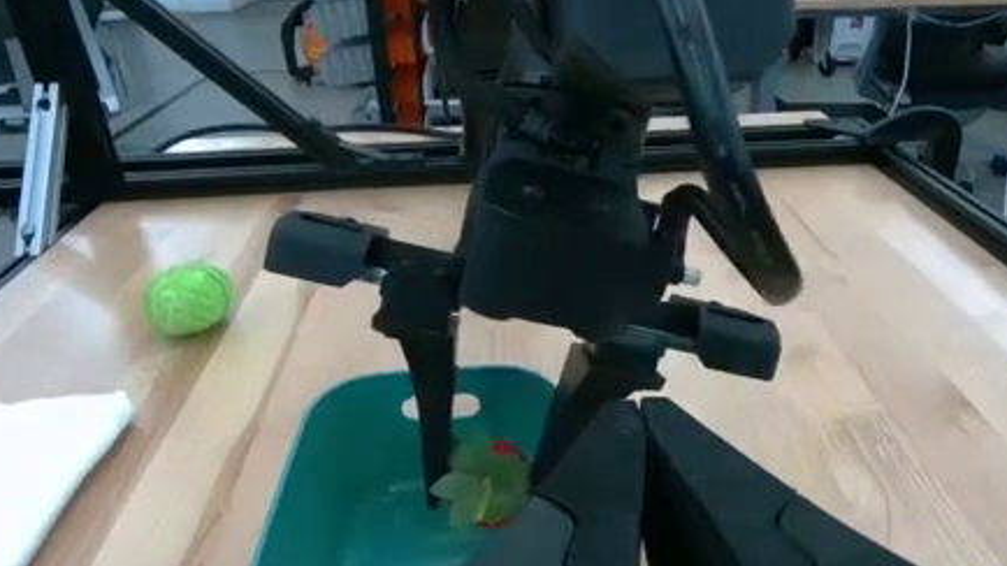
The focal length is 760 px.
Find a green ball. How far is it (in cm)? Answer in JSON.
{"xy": [191, 293], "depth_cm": 46.2}
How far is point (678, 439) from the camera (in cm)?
8.9
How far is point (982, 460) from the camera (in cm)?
36.2
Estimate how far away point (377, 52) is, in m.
2.461
